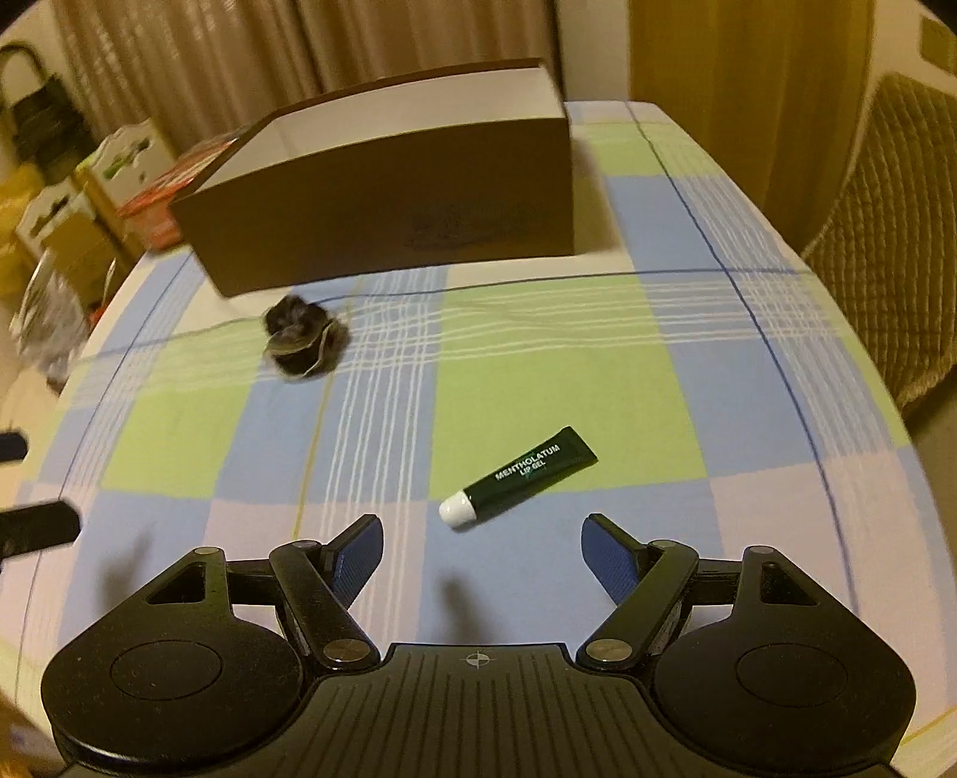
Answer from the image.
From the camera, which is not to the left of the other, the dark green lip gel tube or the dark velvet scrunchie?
the dark green lip gel tube
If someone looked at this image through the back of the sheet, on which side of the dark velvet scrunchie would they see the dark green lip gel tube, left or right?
left
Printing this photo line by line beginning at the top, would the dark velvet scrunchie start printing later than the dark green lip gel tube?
no
